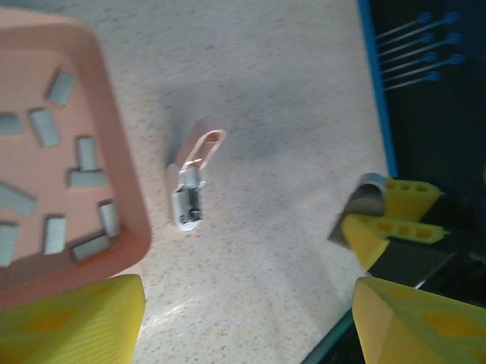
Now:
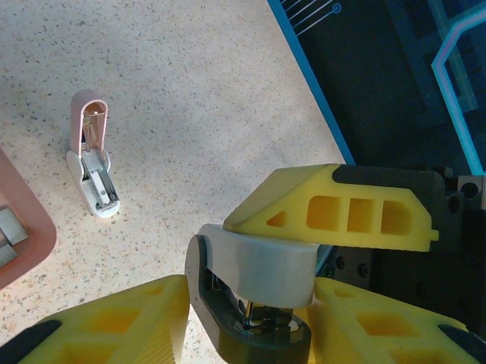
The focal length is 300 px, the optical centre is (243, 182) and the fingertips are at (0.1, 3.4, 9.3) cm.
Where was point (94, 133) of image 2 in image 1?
[198, 154]
